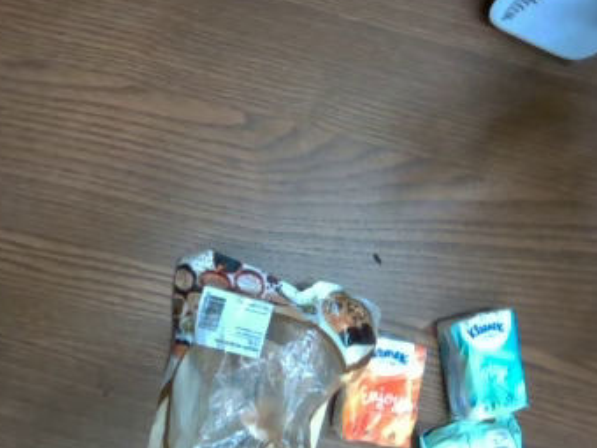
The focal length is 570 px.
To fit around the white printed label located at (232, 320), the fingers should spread 1.9 in.
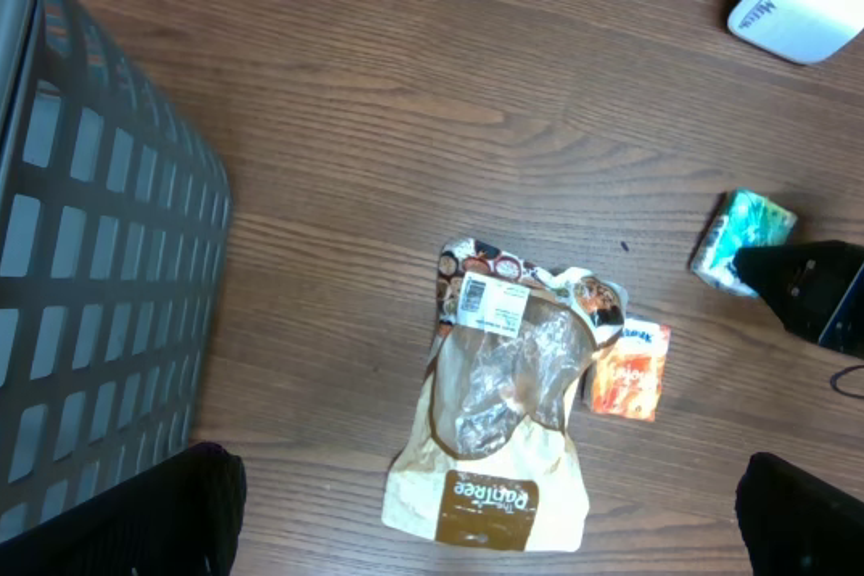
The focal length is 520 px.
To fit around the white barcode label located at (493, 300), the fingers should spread 1.8 in.
